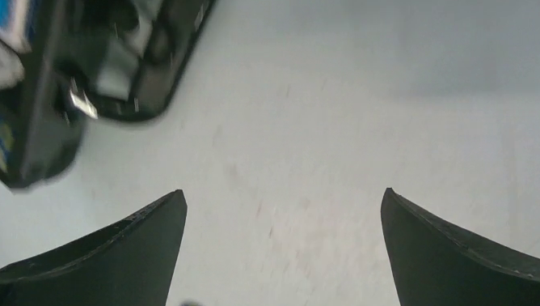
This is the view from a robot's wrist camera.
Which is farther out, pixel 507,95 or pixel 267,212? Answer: pixel 267,212
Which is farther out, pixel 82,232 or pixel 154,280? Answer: pixel 82,232
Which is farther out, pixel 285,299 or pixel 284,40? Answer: pixel 285,299
